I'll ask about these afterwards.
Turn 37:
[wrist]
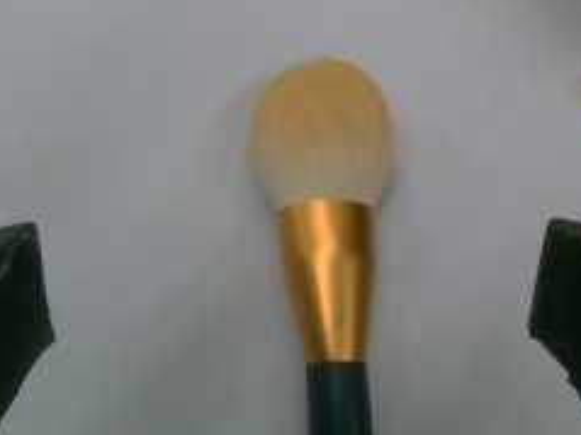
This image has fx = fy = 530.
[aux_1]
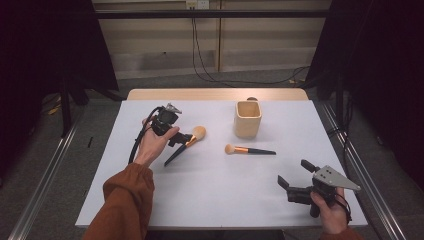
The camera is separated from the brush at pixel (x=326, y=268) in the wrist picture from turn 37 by 15 cm.
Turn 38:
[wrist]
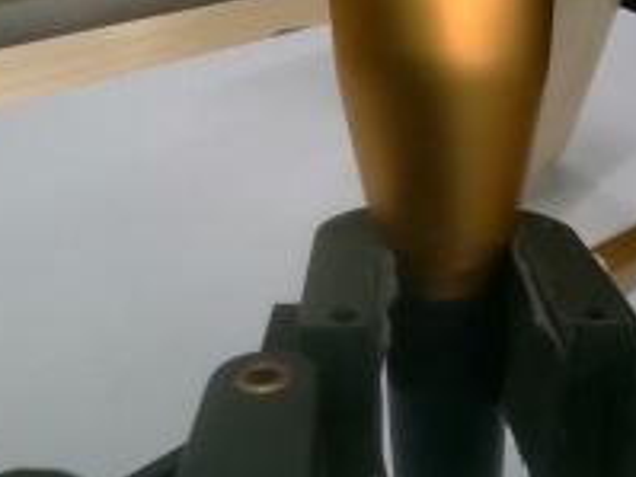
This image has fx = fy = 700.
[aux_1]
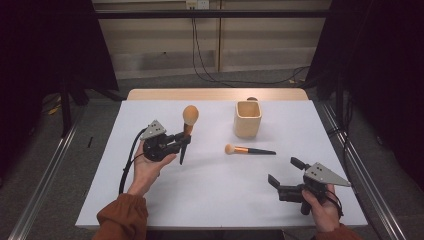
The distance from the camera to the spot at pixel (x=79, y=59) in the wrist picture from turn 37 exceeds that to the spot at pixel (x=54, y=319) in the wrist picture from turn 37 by 4 cm.
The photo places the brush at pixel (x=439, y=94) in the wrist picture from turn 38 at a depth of 7 cm.
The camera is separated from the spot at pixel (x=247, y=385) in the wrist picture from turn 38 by 7 cm.
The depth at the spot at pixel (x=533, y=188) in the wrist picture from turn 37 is 19 cm.
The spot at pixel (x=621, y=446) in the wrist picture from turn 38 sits 7 cm from the camera.
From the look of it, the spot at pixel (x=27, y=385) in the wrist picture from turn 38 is 22 cm from the camera.
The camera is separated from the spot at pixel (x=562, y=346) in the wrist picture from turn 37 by 9 cm.
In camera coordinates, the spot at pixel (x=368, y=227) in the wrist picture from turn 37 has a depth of 16 cm.
